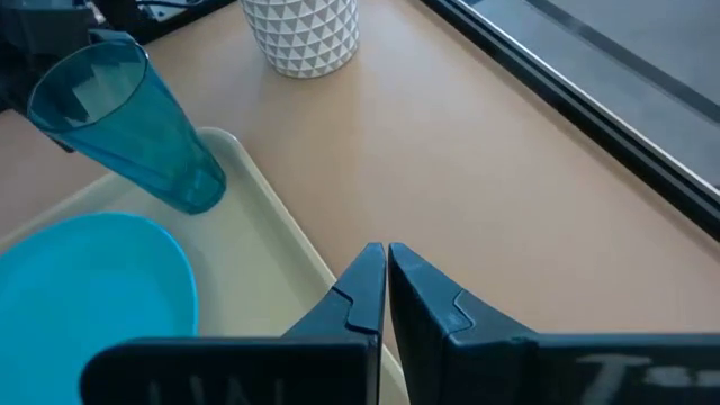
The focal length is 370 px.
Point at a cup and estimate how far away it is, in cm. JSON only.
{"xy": [81, 95], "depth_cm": 28.6}
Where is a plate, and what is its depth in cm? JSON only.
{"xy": [98, 290], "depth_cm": 36.2}
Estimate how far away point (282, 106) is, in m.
0.473
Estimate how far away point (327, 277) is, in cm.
33.8
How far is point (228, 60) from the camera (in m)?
0.537
